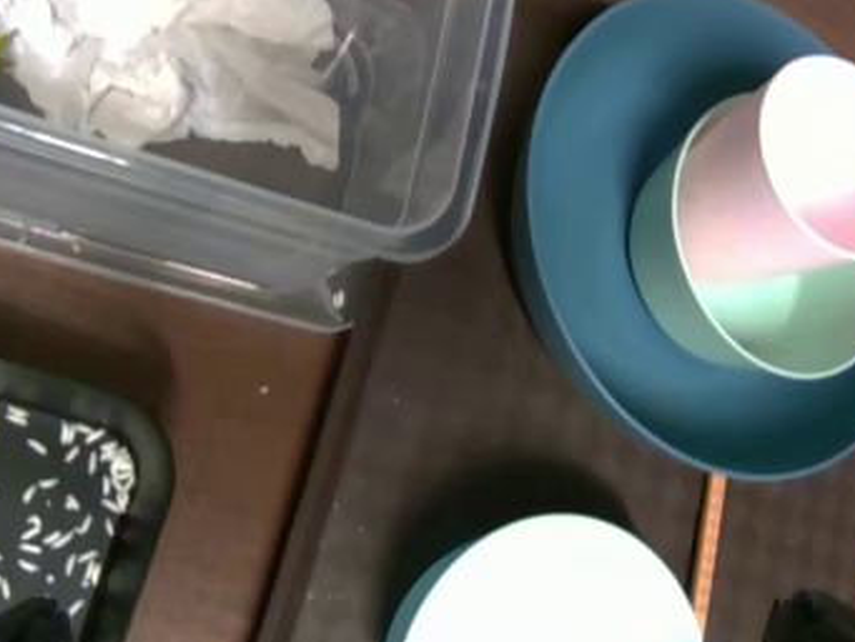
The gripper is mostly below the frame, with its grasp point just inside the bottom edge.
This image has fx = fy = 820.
Centering the tool tip on the brown serving tray located at (470,445) calls for a sideways translation of 2.1 cm to the right.
Looking down the gripper's axis, the fingertips are behind the brown serving tray located at (470,445) by 20.1 cm.
Horizontally, the pink cup located at (803,169) is offset from the gripper to the right.
Along the tool axis, the pale green bowl located at (793,324) sits beyond the tool tip by 24.3 cm.
For the fingertips to be even with the pink cup located at (803,169), the arm must advance 23.5 cm.
